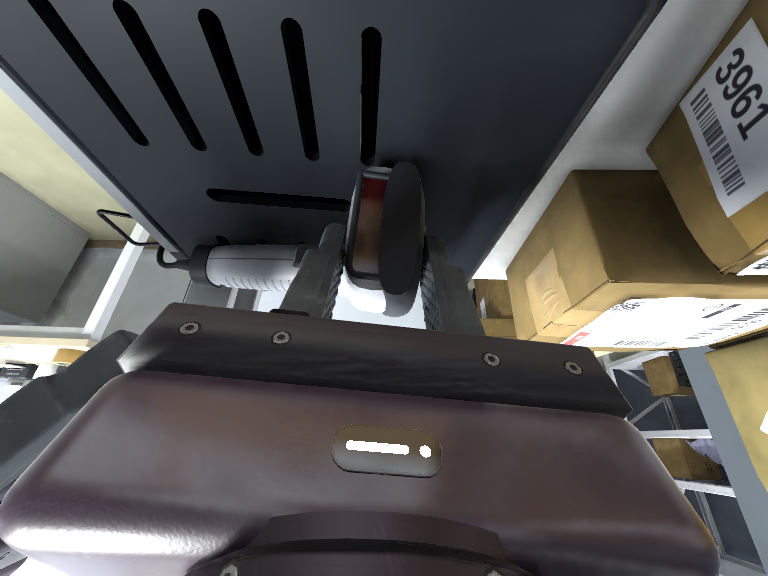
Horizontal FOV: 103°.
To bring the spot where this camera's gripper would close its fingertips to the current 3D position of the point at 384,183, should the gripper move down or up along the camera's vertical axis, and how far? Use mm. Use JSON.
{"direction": "up", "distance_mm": 29}

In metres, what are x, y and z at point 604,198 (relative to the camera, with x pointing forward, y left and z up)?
(0.174, -0.126, 0.051)

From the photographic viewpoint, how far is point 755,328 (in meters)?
0.192

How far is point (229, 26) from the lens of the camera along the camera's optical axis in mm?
110

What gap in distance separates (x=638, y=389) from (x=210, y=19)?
5440 mm

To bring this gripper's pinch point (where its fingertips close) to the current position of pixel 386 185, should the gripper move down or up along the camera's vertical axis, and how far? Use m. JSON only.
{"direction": "up", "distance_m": 0.028}

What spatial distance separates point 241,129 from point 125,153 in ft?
0.233

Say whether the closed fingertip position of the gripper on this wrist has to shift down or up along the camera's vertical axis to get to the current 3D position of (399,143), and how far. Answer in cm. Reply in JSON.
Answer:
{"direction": "up", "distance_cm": 4.9}

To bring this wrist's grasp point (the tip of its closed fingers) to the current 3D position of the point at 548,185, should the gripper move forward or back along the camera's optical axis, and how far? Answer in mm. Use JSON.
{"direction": "forward", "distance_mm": 35}

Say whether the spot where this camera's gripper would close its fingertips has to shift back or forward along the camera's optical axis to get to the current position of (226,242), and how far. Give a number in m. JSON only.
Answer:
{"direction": "forward", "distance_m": 0.084}

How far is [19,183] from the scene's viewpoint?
5.081ft

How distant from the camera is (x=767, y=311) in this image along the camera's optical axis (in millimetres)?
168

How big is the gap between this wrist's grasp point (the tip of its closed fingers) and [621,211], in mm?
134

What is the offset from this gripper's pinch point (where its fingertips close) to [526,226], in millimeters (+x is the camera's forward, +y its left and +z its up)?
(73, -111, 25)

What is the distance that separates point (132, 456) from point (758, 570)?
187.67 inches

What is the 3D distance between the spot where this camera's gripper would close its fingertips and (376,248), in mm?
24

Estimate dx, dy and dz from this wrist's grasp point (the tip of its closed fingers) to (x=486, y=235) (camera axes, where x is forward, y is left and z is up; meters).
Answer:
(0.052, -0.072, 0.015)

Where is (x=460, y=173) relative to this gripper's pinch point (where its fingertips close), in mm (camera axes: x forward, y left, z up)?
(4, -42, 40)

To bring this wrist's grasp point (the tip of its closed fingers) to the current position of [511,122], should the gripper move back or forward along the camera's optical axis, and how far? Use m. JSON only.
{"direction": "back", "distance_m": 0.024}

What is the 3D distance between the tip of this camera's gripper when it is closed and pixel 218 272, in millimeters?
130
